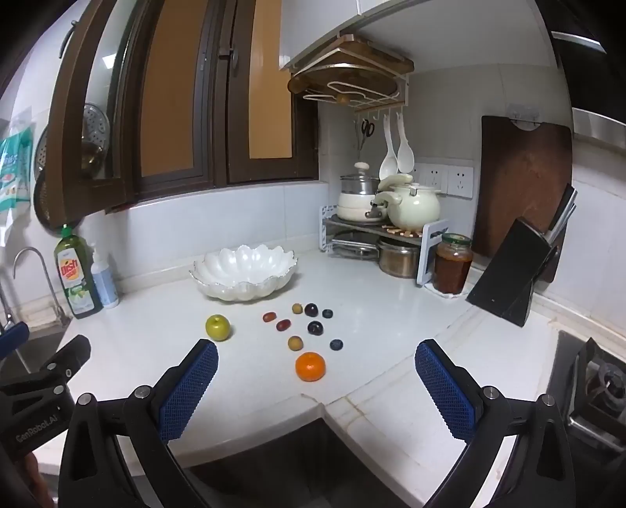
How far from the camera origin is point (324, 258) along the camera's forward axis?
83.4 centimetres

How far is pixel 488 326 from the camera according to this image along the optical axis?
42.1 centimetres

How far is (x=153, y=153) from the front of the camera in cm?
61.6

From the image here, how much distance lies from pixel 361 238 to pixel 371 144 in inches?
14.56

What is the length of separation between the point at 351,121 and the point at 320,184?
293mm

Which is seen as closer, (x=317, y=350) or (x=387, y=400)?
(x=387, y=400)

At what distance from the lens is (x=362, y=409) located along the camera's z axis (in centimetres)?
27.8

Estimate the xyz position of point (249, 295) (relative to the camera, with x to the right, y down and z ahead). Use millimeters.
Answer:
(-148, 58, 513)

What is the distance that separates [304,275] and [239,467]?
1.748ft

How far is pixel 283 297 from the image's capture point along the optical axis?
57.3 cm

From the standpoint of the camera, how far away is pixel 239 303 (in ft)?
1.80

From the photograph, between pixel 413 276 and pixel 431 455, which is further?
pixel 413 276

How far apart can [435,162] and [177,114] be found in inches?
34.66

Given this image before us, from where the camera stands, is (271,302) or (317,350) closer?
(317,350)

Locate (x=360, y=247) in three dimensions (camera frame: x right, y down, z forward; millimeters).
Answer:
(133, -67, 739)

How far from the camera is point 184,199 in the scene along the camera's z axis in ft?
2.01

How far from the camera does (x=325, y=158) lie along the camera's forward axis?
2.782ft

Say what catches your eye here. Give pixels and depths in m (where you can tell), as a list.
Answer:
- jar (451, 263): 0.525 m
- orange mandarin (310, 366): 0.323 m
- pot rack (375, 231): 0.670 m
- knife block (516, 269): 0.396 m
- white scalloped bowl (245, 273): 0.684 m
- stove (598, 383)
